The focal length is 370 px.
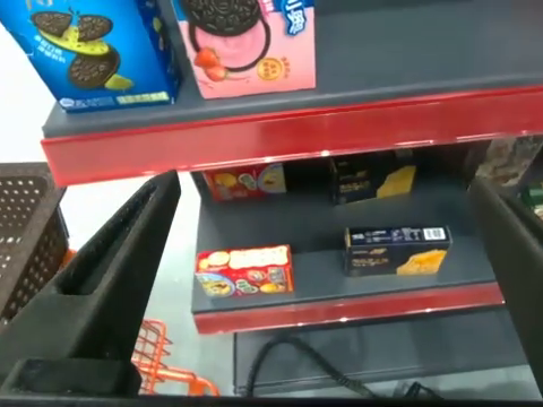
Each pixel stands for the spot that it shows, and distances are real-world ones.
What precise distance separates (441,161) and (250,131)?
563 mm

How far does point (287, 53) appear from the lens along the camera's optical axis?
0.769ft

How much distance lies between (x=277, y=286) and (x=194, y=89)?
1.189ft

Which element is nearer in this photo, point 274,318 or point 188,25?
point 188,25

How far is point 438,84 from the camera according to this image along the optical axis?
24.8 centimetres

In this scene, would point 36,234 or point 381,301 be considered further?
point 381,301

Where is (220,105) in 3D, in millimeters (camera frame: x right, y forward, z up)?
(-34, 251, 65)

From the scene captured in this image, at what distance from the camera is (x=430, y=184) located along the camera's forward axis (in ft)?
2.219

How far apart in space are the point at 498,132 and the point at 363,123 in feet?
0.341

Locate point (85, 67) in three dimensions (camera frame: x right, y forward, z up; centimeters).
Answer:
(-11.3, 23.5, 8.3)

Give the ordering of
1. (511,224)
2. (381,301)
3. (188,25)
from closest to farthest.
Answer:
(511,224) → (188,25) → (381,301)

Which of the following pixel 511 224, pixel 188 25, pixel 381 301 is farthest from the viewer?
pixel 381 301

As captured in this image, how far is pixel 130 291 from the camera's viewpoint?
0.094 m

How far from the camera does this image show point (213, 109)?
0.820 ft

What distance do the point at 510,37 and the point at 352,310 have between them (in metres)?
0.430

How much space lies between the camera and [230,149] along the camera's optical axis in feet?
0.844

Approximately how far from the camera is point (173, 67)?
25.7cm

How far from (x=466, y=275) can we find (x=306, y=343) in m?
0.438

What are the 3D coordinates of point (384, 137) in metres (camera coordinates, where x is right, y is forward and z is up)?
(0.078, 0.256, 0.046)

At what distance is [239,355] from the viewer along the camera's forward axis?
34.19 inches

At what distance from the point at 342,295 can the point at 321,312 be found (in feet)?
0.141

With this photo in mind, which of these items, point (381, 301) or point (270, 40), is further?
point (381, 301)

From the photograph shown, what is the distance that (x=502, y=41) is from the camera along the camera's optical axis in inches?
10.85
